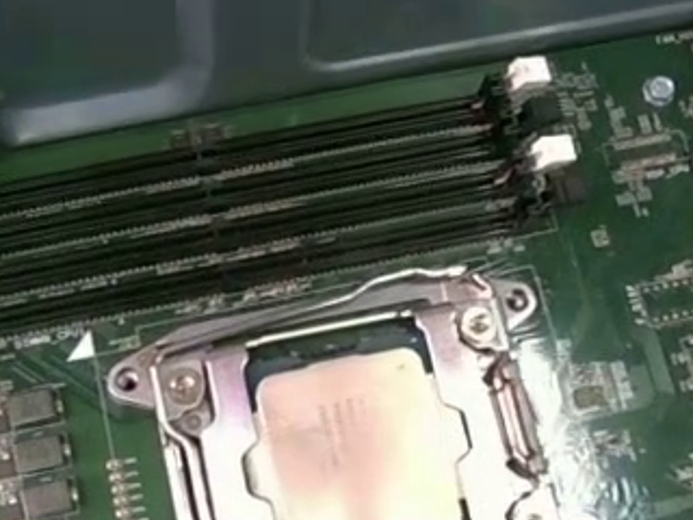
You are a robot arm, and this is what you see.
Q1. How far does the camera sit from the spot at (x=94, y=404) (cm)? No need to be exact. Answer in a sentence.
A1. The spot at (x=94, y=404) is at a depth of 19 centimeters.

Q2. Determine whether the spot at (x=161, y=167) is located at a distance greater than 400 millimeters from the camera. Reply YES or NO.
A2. NO

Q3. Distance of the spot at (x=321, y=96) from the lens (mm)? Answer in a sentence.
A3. The distance from the camera to the spot at (x=321, y=96) is 222 millimeters.

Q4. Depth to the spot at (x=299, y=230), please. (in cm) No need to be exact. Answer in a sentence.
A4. The range from the camera to the spot at (x=299, y=230) is 21 centimeters.

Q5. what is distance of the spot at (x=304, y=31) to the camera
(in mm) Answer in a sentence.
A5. Looking through the camera, the spot at (x=304, y=31) is about 200 millimeters away.

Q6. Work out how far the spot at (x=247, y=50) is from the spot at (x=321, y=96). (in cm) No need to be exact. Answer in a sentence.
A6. The vector from the spot at (x=247, y=50) to the spot at (x=321, y=96) has a length of 3 centimeters.

